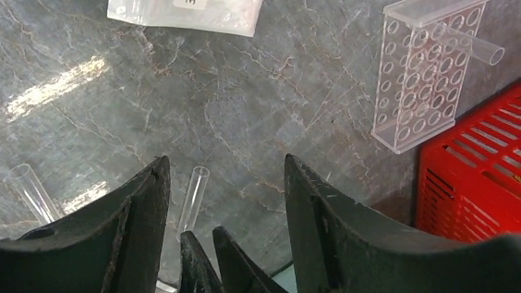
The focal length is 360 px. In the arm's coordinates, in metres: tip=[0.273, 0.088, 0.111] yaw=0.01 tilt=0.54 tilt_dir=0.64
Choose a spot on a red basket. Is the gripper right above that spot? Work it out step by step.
Red basket: at (470, 164)
Going straight down, the gripper lands at: (155, 71)
Gap right in the image ≈ 0.303 m
Gap up in the image ≈ -0.146 m
Image right, in the arm's axes = (cos(yaw), sin(yaw)) = (cos(0.01), sin(0.01)) = (1.000, 0.010)
Image up, in the arm's axes = (-sin(yaw), cos(yaw)) = (-0.010, 1.000)
Move = gap right × image right + gap up × image up = 0.303 × (1.000, 0.010) + (-0.146) × (-0.010, 1.000) = (0.304, -0.143) m
Goal = tip + move = (0.273, 0.088) + (0.304, -0.143) = (0.577, -0.055) m
Distance to move = √(0.304² + (-0.143)²) = 0.336 m
Lined up (within 0.02 m)? 0.336 ≥ 0.02, so no
